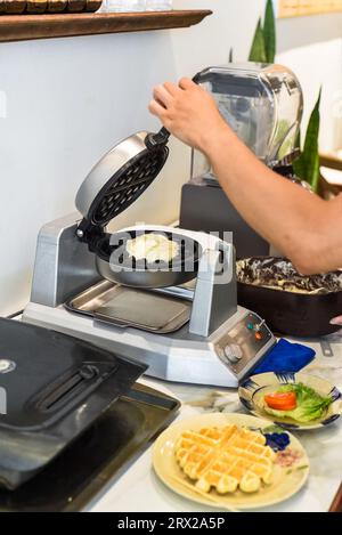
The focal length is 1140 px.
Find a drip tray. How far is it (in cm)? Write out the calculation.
Position in the image: (132, 308)
Edges: (70, 300), (189, 316)
Apparent size = √((189 − 70)² + (316 − 300)²) = 120 px
True size ≈ 21.4 cm
Depth = focal length × true size ÷ apparent size = 1140 × 21.4 ÷ 120 = 203.3 cm
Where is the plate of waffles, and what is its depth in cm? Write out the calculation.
Position in the image: (230, 461)
Edges: (153, 453), (308, 469)
Apparent size = √((308 − 153)² + (469 − 453)²) = 156 px
True size ≈ 22.9 cm
Depth = focal length × true size ÷ apparent size = 1140 × 22.9 ÷ 156 = 167.3 cm
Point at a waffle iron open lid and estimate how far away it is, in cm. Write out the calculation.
Position in the image: (120, 179)
Edges: (78, 235), (164, 129)
Apparent size = √((164 − 78)² + (235 − 129)²) = 136 px
True size ≈ 22.7 cm
Depth = focal length × true size ÷ apparent size = 1140 × 22.7 ÷ 136 = 190.3 cm
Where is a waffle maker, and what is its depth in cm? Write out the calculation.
Position in the image: (144, 293)
Edges: (75, 202), (239, 378)
Apparent size = √((239 − 75)² + (378 − 202)²) = 241 px
True size ≈ 41.2 cm
Depth = focal length × true size ÷ apparent size = 1140 × 41.2 ÷ 241 = 194.9 cm
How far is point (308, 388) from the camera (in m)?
1.869
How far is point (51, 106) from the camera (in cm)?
216.2
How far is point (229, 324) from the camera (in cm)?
197.5
